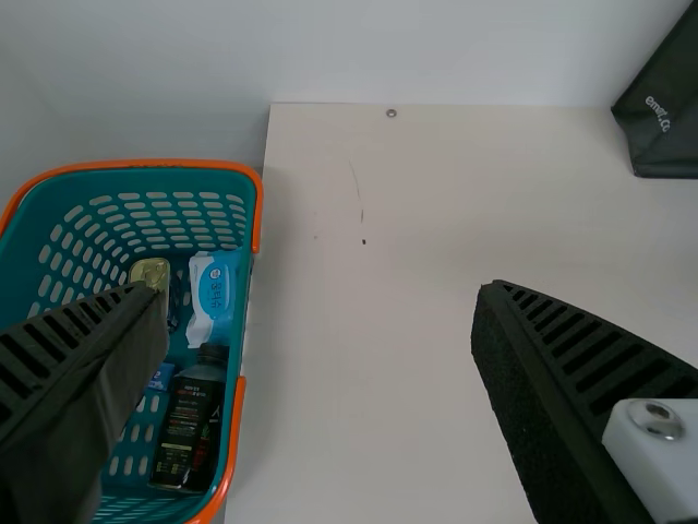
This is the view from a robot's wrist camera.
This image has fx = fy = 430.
Question: So how far away from us is the coffee bottle at pixel x=188, y=431 in this picture?
Answer: Depth: 470mm.

Question: Could you check which is nearer to the camera, the surface at x=591, y=39 or the basket at pixel x=239, y=306?
Answer: It's the basket at pixel x=239, y=306.

Question: Estimate depth: the blue-white packet at pixel x=214, y=295.
Answer: The depth is 559mm.

Question: I'd like the distance from the camera to the surface at x=610, y=55.
Answer: Its depth is about 534mm.

Question: is the surface at x=69, y=100 closer than 1000mm to the camera
Answer: Yes

Question: The surface at x=364, y=133 vs the surface at x=613, y=269: is the first one farther from the camera?
Answer: Yes

Question: How far from the camera would you say the surface at x=195, y=260 is?
Answer: The depth is 591mm.

Question: Tell me how far it is between the coffee bottle at pixel x=188, y=431 and the basket at pixel x=239, y=306.
Answer: Looks like 173mm.

